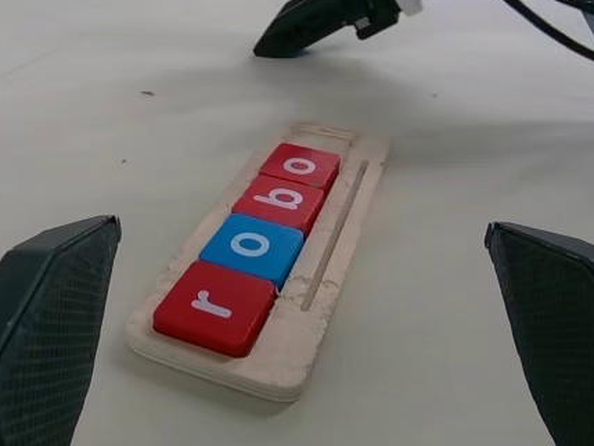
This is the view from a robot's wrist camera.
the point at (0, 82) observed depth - 358 millimetres
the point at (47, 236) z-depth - 80 millimetres
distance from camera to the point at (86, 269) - 84 millimetres
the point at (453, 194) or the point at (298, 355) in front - The point at (298, 355)
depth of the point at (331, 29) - 375 millimetres
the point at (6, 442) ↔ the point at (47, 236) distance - 31 millimetres
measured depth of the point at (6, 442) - 60 millimetres
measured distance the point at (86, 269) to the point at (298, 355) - 109 millimetres
